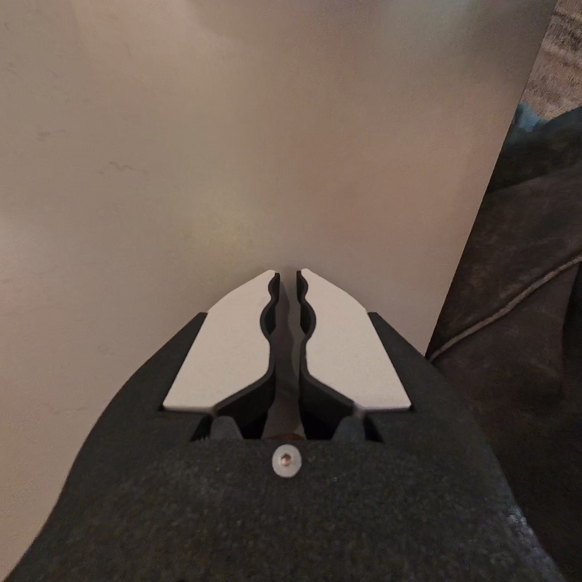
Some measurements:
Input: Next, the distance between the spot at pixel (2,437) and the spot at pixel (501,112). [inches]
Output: 14.6
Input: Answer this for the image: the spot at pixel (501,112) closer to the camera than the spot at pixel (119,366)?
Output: Nope.
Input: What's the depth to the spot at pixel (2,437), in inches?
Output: 5.1
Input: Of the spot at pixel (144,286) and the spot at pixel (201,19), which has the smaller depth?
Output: spot at pixel (144,286)
